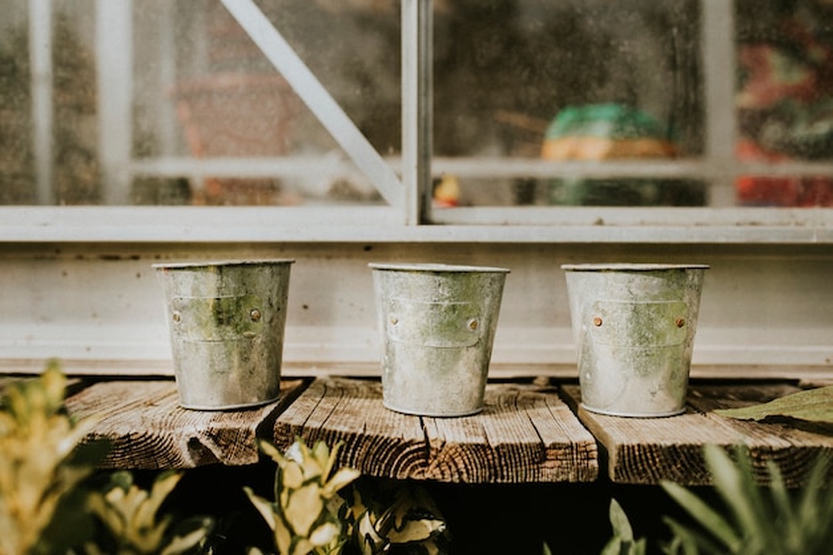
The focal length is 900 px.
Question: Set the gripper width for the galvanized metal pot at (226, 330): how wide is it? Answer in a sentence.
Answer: The galvanized metal pot at (226, 330) measures 12.1 centimeters across.

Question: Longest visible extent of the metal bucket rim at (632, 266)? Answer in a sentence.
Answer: The physical length of the metal bucket rim at (632, 266) comes to roughly 11.7 centimeters.

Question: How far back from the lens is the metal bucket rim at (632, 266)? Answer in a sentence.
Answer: Looking through the camera, the metal bucket rim at (632, 266) is about 71.7 centimeters away.

